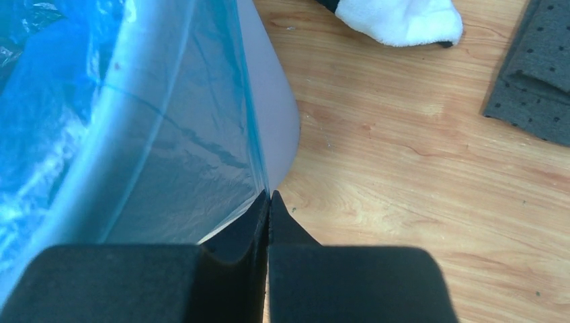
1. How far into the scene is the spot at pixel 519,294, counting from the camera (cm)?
26.3
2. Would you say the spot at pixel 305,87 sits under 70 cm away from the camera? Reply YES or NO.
YES
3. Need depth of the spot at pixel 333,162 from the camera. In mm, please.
311
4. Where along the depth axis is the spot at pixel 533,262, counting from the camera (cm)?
26.2
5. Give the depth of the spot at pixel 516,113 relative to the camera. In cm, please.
25.8
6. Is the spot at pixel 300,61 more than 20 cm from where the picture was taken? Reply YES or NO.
YES
